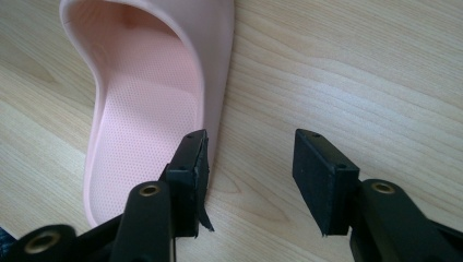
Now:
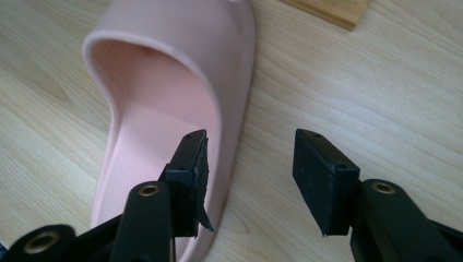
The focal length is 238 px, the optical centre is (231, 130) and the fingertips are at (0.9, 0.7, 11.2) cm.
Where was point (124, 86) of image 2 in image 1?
[107, 56]
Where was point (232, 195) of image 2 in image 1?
[221, 158]
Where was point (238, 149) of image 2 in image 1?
[224, 112]
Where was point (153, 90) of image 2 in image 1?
[137, 60]
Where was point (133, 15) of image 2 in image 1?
out of view
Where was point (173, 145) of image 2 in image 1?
[159, 113]
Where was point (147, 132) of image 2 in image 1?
[133, 101]
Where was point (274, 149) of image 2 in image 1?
[260, 109]
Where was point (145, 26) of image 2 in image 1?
out of view
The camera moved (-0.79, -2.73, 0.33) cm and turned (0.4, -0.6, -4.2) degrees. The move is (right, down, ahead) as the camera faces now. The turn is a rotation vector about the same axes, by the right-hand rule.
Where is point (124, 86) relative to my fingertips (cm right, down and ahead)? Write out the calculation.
Match in image 1: (107, 56)
Lens distortion: small
Without the rotation = (107, 56) rotated by (-0.4, 0.6, 4.2) degrees = (116, 49)
Shift in y = 49 - 86 = -37 px
Pixels from centre = 49 - 130 = -81 px
Depth = (focal length * move down - pixels from centre * move ahead) / shift = (238 * (-2.73) - (-81) * 0.33) / (-37) = (-649.74 - (-26.73)) / (-37) = -623.01 / (-37) = 16.8 cm
Right of the camera = (x - centre x) * depth / focal length = (124 - 231) * 16.8 / 238 = -7.6 cm
Down from the camera = (y - centre y) * depth / focal length = (86 - 130) * 16.8 / 238 = -3.1 cm
Offset = (right, down, depth) - fingertips = (-7.6, -3.1, 16.8) - (0.9, 0.7, 11.2) = (-8.5, -3.8, 5.6) cm
Between the fingers? no
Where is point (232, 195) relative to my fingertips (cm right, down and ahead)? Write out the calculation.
Match in image 1: (221, 158)
Lens distortion: small
Without the rotation = (221, 158) rotated by (-0.4, 0.6, 4.2) degrees = (221, 159)
Shift in y = 159 - 195 = -36 px
Pixels from centre = 159 - 130 = 29 px
Depth = (focal length * move down - pixels from centre * move ahead) / shift = (238 * (-2.73) - 29 * 0.33) / (-36) = (-649.74 - 9.57) / (-36) = -659.31 / (-36) = 18.3 cm
Right of the camera = (x - centre x) * depth / focal length = (232 - 231) * 18.3 / 238 = 0.1 cm
Down from the camera = (y - centre y) * depth / focal length = (195 - 130) * 18.3 / 238 = 5.0 cm
Offset = (right, down, depth) - fingertips = (0.1, 5.0, 18.3) - (0.9, 0.7, 11.2) = (-0.8, 4.3, 7.1) cm
Between the fingers? no
